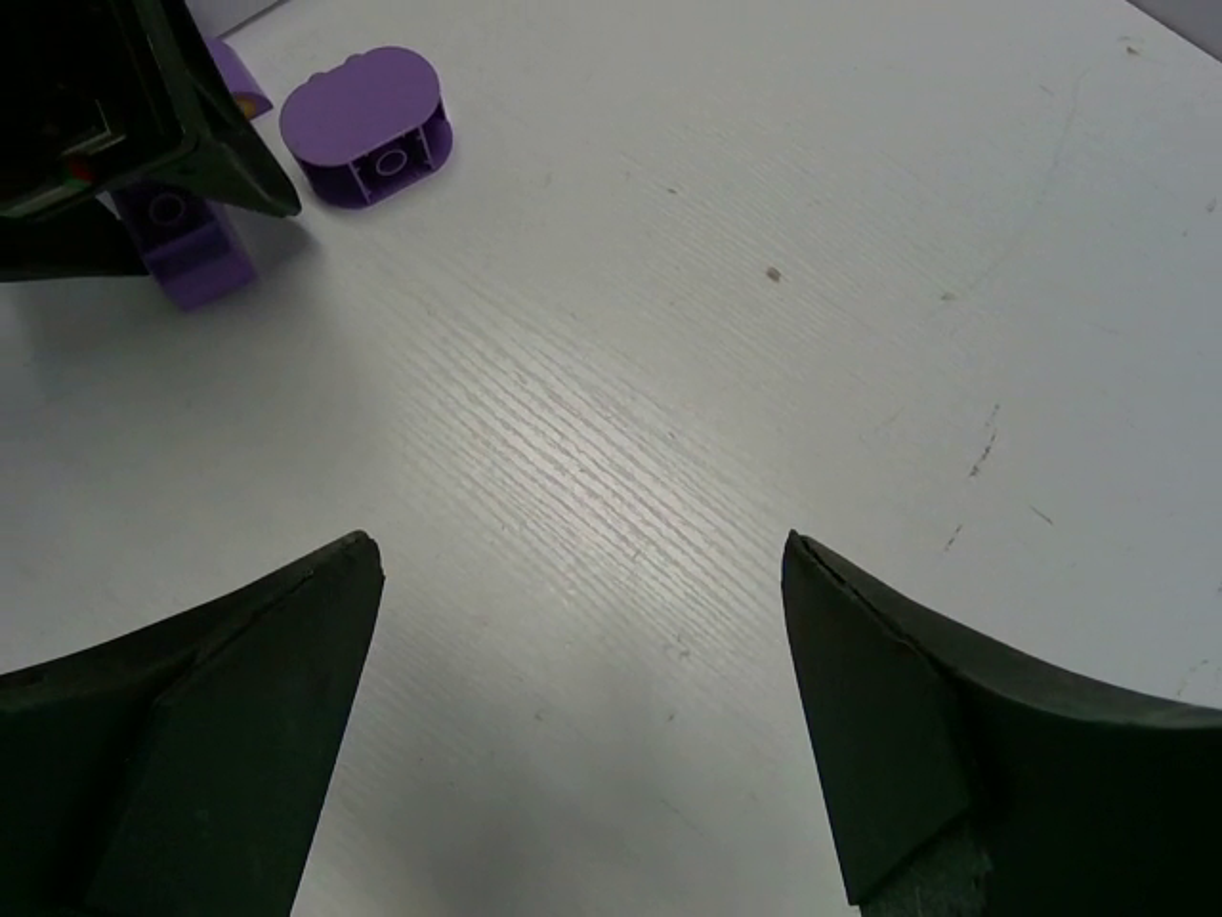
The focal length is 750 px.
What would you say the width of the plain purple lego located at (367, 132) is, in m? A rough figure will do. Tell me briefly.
Somewhere near 0.06 m.
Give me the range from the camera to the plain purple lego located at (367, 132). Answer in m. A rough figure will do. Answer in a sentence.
It's roughly 0.28 m from the lens.
